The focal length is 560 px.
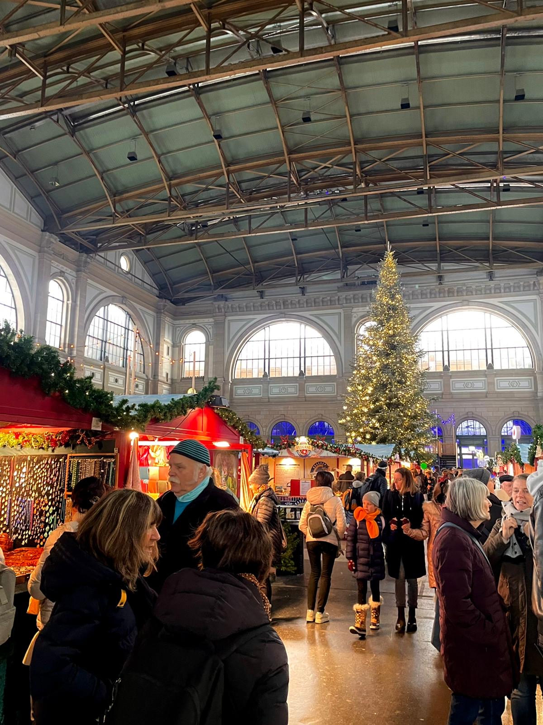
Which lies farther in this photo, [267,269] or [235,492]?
[267,269]

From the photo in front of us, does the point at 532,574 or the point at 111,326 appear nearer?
the point at 532,574

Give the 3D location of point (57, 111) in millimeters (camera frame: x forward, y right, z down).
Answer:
(14844, -5694, -6668)

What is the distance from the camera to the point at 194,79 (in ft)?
36.0

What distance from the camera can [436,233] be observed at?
863 inches

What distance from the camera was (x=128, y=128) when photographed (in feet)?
51.5

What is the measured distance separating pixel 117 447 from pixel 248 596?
15.2ft

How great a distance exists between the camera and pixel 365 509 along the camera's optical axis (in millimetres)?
5195

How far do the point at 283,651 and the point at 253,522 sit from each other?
343 millimetres

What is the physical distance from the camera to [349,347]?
24.6 metres

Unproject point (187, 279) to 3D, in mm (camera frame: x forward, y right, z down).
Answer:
(25891, -3891, -3828)

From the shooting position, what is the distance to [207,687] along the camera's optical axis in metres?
1.24

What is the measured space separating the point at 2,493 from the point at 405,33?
9597 millimetres

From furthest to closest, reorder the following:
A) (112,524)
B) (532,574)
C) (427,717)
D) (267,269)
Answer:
1. (267,269)
2. (427,717)
3. (532,574)
4. (112,524)

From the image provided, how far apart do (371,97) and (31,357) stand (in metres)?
12.8

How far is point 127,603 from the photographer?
191 centimetres

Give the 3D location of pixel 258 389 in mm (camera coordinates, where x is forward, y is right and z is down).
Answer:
(25703, -614, 1218)

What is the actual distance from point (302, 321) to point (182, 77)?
15448 mm

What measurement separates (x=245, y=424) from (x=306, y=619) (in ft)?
11.6

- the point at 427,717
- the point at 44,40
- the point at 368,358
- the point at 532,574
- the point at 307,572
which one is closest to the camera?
the point at 532,574

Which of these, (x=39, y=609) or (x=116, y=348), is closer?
(x=39, y=609)

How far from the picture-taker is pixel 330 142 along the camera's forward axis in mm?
16000

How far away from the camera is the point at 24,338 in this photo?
4.39 metres
